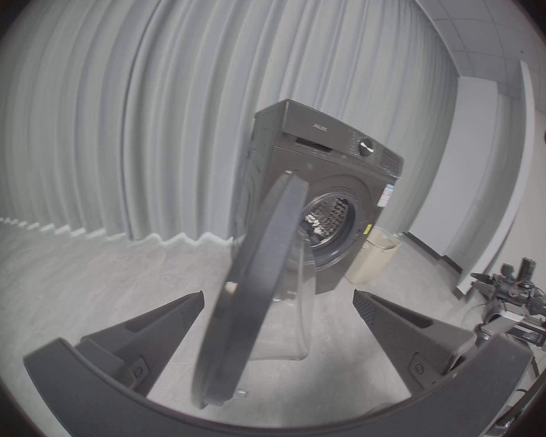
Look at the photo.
1. What's the range from the camera to point <388, 220>?
1: 68in
2: 131in
1
2. What distance is point <215, 248> from the camera at?
1: 19in
2: 40in
3: 9in
4: 4in
2
3. For this image, is the camera closer to point <254, 182> or not, when compared with point <217, 224>?
1: No
2: Yes
2
4. Camera distance of point <357, 321>?
1: 29in
2: 13in
1
5. Compute the depth of point <384, 252> in camera coordinates.
1: 35in
2: 19in
1
6. Would you say point <247, 117> lies more than 20in from where the camera is?
1: No
2: Yes
2
7. Distance from point <357, 321> to point <254, 182>?
1: 19in
2: 36in
3: 68in
2
8. How far do you reckon point <388, 220> is from point <384, 252>?
1: 156in
2: 83in
3: 44in
3
